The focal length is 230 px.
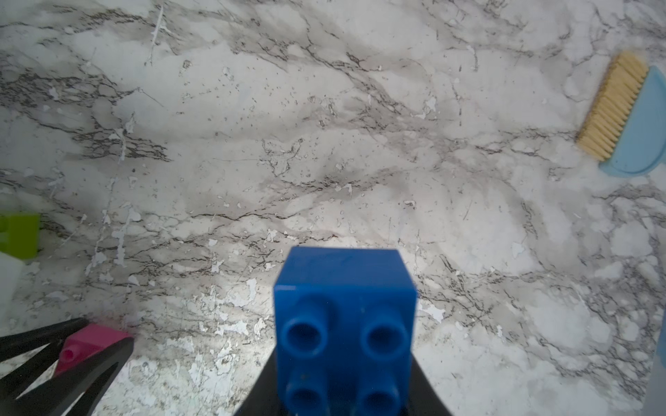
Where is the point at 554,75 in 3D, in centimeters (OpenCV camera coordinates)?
(23.3, -13.1, 24.7)

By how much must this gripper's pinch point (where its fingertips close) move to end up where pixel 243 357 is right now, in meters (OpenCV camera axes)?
(-0.079, 0.070, 0.106)

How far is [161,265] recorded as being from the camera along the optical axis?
19.0 cm

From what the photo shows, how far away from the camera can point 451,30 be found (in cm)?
22.8

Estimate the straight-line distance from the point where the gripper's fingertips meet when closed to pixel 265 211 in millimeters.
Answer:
132

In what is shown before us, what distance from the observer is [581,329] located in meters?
0.254

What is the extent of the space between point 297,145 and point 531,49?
0.858 ft

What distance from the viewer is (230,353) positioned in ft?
0.655

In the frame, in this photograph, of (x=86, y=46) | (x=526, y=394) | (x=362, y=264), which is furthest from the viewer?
(x=526, y=394)

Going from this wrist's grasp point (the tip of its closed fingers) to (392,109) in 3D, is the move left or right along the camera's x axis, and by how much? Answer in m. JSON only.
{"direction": "right", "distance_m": 0.053}

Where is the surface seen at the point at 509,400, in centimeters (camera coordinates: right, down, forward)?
(18.1, 18.8, 24.2)

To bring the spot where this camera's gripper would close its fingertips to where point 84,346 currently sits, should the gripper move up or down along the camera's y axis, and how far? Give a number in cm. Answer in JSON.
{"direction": "down", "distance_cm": 3.9}

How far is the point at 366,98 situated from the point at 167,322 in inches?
9.76

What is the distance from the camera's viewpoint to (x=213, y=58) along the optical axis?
0.637ft

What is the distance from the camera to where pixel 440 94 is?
0.743 ft

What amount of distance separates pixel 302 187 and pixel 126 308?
0.551ft

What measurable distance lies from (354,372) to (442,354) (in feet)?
0.718

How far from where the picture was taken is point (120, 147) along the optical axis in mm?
184

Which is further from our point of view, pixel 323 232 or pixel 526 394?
pixel 526 394

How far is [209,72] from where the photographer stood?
0.194 metres

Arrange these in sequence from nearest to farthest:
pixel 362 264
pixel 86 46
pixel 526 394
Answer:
pixel 362 264
pixel 86 46
pixel 526 394

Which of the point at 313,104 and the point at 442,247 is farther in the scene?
the point at 442,247

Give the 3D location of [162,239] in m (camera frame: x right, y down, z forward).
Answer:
(-0.141, 0.025, 0.190)

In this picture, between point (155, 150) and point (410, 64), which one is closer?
point (155, 150)

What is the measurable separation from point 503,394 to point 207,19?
43.2cm

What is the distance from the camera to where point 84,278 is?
0.182 m

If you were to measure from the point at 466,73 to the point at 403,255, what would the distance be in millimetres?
178
